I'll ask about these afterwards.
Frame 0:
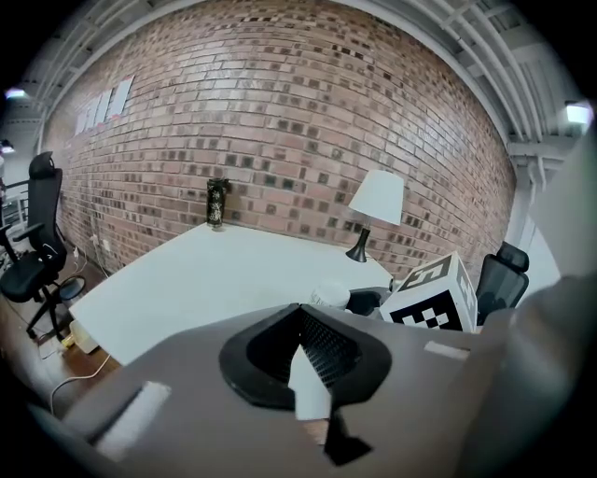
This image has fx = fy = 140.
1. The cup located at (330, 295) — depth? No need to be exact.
around 20cm
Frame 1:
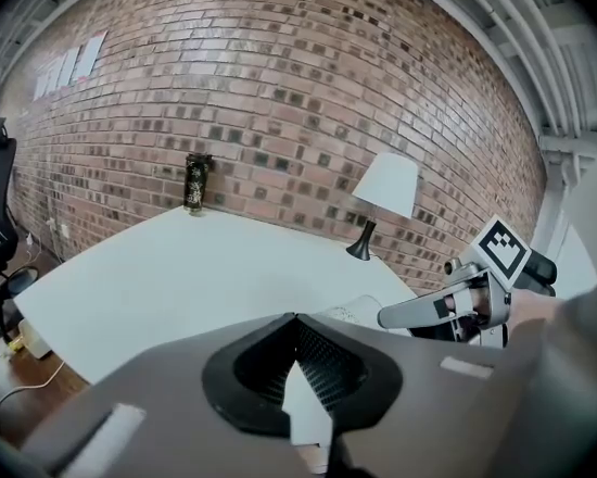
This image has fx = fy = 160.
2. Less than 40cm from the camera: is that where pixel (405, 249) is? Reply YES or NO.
NO
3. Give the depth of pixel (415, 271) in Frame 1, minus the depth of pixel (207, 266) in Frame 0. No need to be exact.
52cm
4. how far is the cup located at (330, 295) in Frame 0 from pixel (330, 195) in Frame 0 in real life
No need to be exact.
around 51cm
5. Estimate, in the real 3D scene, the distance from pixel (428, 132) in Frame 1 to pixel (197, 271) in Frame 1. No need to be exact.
around 99cm
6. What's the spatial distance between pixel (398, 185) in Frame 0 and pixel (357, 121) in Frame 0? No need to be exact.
around 36cm
